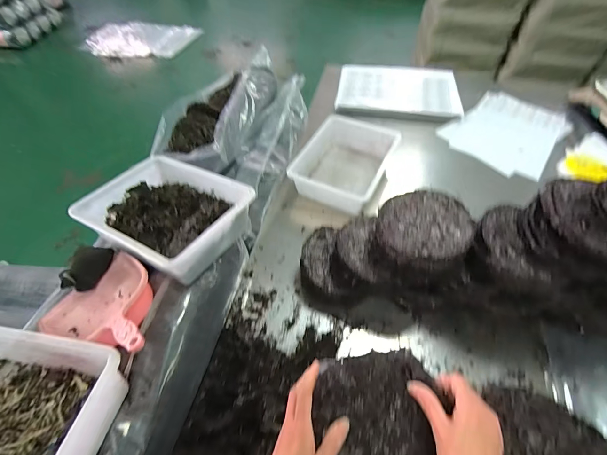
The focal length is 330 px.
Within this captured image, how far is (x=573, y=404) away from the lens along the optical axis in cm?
73.5

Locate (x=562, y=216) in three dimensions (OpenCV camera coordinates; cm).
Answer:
(49.5, -2.1, 63.1)

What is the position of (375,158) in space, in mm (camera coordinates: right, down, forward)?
(267, -255, 1219)

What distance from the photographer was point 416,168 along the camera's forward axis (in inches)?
50.49

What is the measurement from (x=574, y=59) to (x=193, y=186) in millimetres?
2539

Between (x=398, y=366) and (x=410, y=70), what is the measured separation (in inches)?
58.78

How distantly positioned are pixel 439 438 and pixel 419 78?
5.056 feet

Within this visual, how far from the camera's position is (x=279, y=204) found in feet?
3.668

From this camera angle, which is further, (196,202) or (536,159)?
(536,159)

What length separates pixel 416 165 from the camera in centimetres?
128.7

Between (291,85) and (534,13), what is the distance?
1695mm

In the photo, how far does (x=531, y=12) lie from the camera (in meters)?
1.960

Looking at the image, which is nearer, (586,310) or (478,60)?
(586,310)

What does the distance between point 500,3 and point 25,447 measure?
2.773 metres

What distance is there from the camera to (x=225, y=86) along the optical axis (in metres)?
1.280

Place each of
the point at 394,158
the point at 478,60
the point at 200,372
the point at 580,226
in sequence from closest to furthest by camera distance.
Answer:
the point at 580,226 < the point at 200,372 < the point at 394,158 < the point at 478,60

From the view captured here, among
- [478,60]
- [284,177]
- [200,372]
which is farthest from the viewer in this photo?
[478,60]

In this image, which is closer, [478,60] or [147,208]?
[147,208]

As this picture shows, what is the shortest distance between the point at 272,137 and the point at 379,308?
29.17 inches

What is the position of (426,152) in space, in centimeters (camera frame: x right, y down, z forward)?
(48.3, -29.5, 129.4)

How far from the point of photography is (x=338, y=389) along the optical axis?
44.9 cm

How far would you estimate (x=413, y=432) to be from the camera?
0.408 metres

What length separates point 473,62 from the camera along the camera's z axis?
84.58 inches
